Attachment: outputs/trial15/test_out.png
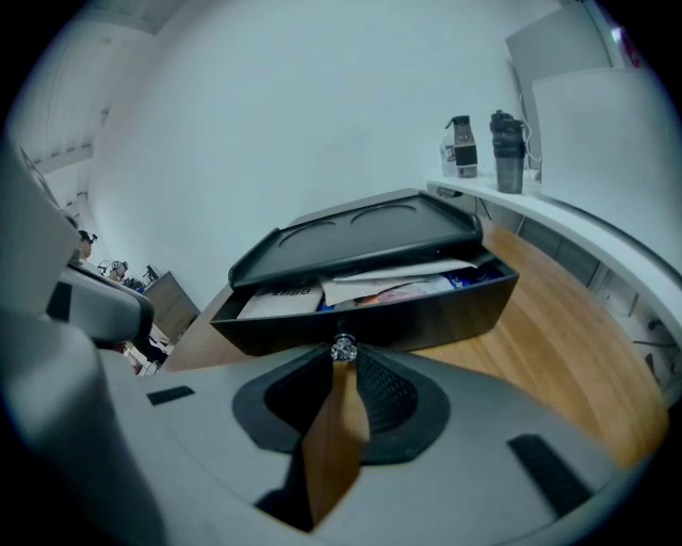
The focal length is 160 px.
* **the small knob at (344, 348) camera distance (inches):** 4.2
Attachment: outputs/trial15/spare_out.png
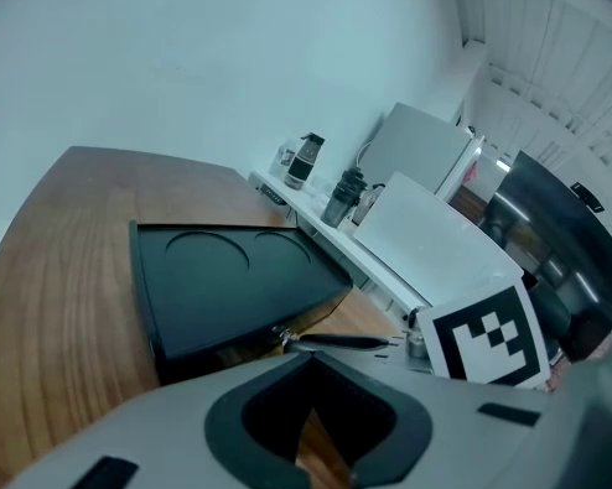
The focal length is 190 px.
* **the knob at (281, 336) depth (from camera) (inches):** 7.0
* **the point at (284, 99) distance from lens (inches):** 26.4
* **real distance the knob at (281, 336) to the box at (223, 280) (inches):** 3.2
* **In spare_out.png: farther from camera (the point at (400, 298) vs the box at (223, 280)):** point at (400, 298)
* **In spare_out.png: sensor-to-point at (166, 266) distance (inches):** 5.3
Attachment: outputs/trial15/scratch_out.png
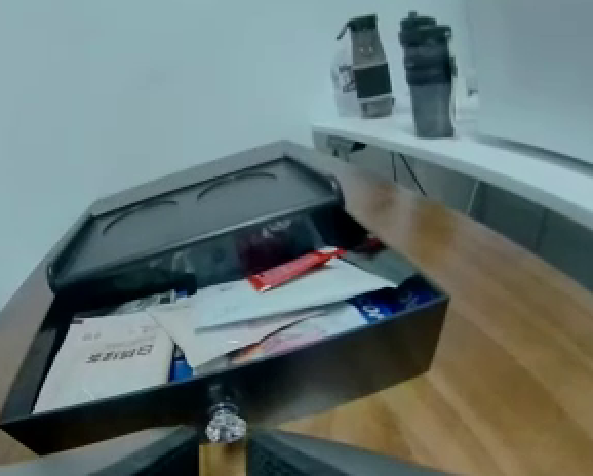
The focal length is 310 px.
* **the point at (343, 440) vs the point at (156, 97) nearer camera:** point at (343, 440)
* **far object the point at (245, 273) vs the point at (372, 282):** point at (245, 273)
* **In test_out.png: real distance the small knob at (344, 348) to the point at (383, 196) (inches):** 26.6
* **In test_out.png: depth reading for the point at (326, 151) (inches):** 25.2
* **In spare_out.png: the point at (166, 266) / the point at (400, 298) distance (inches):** 19.0
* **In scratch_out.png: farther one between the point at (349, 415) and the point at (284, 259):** point at (284, 259)
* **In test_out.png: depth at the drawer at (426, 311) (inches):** 4.2
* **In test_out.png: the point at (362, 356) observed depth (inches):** 3.7
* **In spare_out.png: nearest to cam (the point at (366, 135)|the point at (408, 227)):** point at (408, 227)
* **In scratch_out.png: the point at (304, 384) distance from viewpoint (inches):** 5.6
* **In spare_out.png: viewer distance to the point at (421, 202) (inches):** 18.1
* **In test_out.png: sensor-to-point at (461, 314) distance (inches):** 4.1
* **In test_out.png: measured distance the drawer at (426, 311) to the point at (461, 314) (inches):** 1.3
